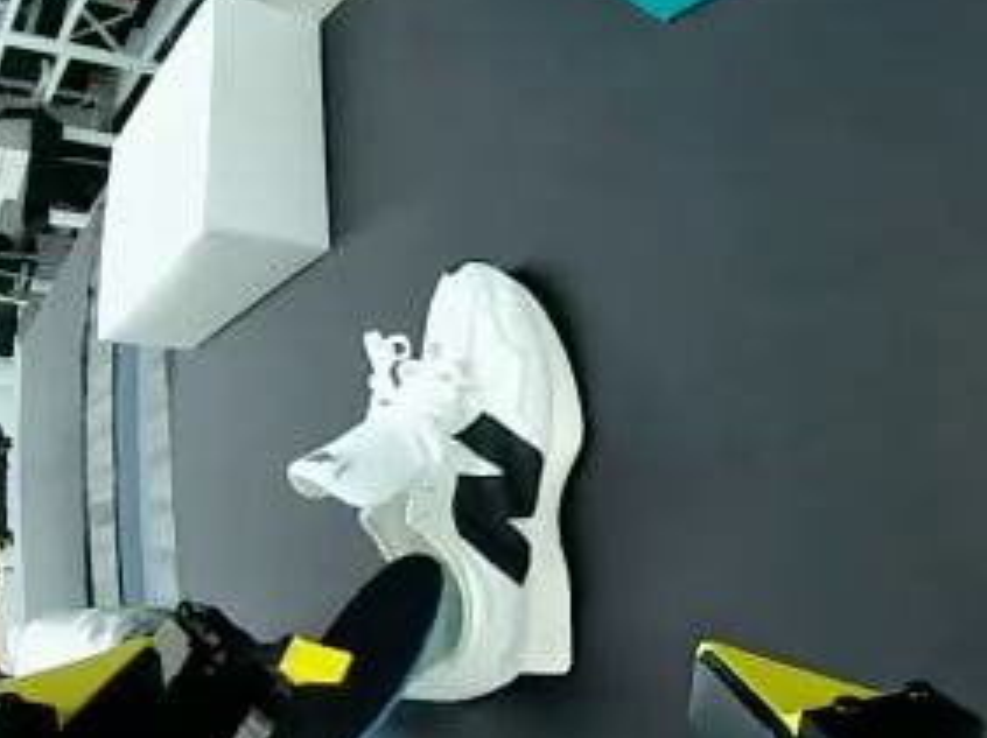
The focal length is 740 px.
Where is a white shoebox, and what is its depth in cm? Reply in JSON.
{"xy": [218, 208], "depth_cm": 64.8}
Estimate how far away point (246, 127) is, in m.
0.69
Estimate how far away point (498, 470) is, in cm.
44.9
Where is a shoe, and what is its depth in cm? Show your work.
Position in the image: (460, 456)
Edge pixels: (384, 336), (568, 670)
Size in pixels = √((568 - 384)² + (670 - 336)²) = 381 px
Real size ≈ 25.1 cm
Distance from the camera = focal length · real size / size in pixels = 740 · 25.1 / 381 = 48.8 cm
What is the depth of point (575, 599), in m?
0.47
